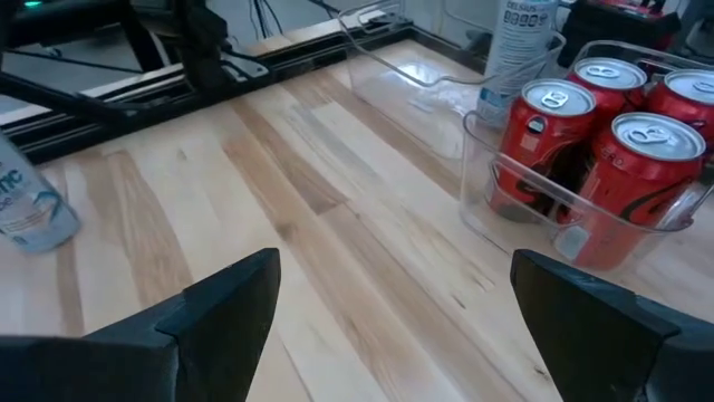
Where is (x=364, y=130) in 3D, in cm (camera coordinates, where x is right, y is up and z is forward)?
(0.0, 9.7, 48.2)

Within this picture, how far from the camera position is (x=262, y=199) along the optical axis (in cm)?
39.9

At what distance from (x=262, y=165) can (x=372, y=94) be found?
0.21m

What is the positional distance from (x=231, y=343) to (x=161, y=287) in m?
0.30

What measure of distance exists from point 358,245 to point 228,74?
372 mm

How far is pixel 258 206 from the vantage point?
1.287 feet

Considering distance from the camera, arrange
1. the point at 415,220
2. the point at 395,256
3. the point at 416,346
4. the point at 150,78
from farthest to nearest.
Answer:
the point at 150,78 > the point at 415,220 > the point at 395,256 > the point at 416,346

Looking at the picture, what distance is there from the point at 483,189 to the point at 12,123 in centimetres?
63.9

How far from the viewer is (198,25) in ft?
1.53

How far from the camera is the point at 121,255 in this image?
353 mm

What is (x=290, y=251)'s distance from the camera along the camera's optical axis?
348 millimetres

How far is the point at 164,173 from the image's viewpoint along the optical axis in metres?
0.44

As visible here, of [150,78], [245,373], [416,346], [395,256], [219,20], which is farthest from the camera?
[150,78]

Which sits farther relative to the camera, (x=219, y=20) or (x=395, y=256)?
(x=219, y=20)

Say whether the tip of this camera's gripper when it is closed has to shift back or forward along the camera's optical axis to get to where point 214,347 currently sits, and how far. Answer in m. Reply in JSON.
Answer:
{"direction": "back", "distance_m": 0.040}

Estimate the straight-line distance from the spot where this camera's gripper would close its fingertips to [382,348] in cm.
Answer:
19.4

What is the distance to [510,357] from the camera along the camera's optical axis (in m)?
0.27

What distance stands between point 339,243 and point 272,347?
112mm

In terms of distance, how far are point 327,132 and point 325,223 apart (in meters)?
0.16

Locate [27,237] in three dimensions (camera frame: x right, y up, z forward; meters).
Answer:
(-0.321, -0.032, 0.340)

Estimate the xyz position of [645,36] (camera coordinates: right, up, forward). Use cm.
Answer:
(148.6, 88.2, 189.5)

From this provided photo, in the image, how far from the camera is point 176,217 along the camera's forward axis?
0.39m

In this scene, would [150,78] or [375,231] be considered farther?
[150,78]

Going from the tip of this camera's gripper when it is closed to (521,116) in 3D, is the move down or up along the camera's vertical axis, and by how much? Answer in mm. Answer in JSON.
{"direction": "up", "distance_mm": 87}

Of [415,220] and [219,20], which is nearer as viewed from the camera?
[415,220]

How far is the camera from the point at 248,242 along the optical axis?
1.175 feet

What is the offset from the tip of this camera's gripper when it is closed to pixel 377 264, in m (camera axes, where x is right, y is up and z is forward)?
(0.002, -0.038, 0.224)
